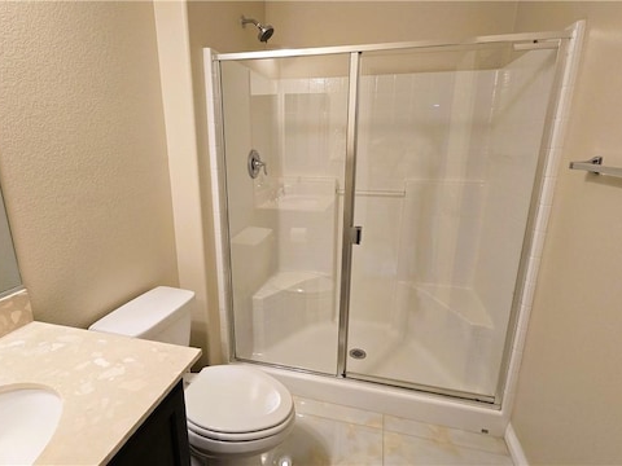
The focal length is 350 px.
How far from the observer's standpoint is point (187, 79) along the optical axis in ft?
4.94

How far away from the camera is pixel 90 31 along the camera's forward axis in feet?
3.80

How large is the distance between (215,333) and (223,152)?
3.29 ft

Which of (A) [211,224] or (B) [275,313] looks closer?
(A) [211,224]

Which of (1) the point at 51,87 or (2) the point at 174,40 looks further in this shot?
(2) the point at 174,40

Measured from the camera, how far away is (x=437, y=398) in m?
1.81

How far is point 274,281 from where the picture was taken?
7.66 ft

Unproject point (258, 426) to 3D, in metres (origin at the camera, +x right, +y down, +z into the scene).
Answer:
(-0.18, 0.66, 1.18)

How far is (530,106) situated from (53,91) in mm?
1890

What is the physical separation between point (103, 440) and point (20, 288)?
0.64 metres

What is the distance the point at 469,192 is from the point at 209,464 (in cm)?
199

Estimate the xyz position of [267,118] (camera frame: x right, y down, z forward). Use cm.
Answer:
(-29, -75, 225)

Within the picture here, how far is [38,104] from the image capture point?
995 millimetres

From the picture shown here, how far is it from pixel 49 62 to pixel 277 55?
96 centimetres

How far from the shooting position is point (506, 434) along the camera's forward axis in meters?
1.73

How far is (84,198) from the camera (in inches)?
46.5

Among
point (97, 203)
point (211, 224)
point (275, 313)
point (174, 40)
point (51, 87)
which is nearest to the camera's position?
point (51, 87)

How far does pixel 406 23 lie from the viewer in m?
2.24

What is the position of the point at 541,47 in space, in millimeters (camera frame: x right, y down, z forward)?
(908, -737, 1425)

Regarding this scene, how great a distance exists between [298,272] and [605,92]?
5.86 ft

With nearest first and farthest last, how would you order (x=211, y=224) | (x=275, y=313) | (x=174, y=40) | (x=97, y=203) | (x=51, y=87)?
(x=51, y=87), (x=97, y=203), (x=174, y=40), (x=211, y=224), (x=275, y=313)

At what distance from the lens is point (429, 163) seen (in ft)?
7.34

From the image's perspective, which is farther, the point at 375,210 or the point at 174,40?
the point at 375,210
